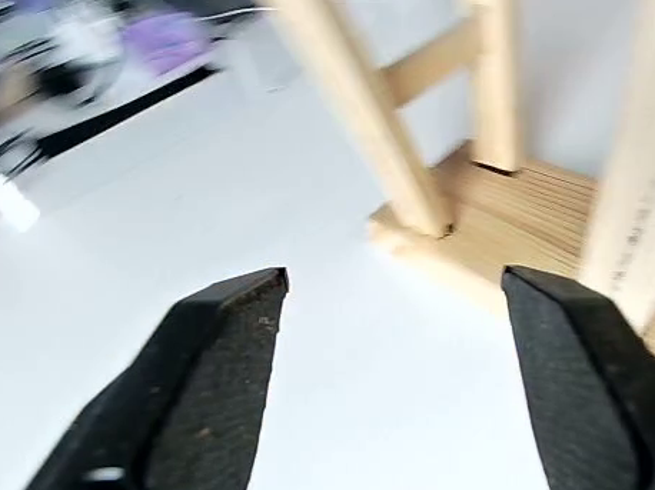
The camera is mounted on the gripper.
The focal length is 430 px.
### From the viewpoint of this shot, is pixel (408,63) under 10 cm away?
no

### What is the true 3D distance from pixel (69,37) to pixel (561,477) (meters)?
That's roughly 1.005 m.

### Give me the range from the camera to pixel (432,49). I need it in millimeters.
Looks like 255 mm.

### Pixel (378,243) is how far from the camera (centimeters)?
Around 34.2 cm.

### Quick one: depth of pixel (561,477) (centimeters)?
It's 6.6 cm away.

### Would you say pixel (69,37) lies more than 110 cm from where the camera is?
no

